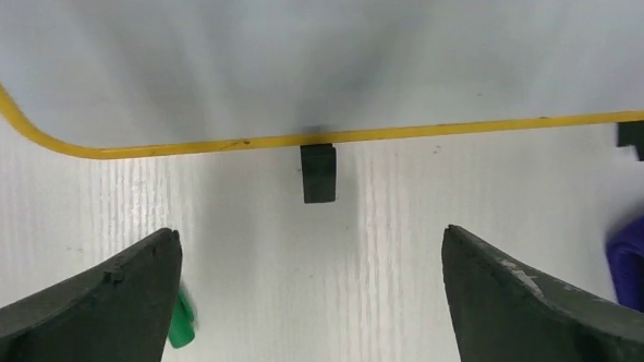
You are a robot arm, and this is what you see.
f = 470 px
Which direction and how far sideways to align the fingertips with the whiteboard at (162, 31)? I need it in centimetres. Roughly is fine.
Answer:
4 centimetres to the left
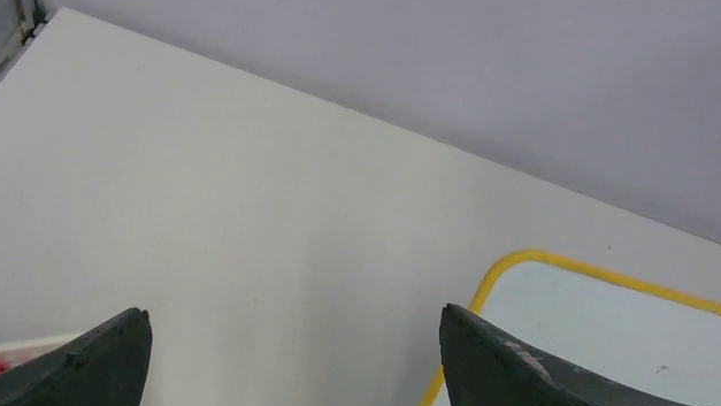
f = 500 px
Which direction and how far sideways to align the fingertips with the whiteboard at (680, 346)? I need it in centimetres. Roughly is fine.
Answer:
23 centimetres to the right
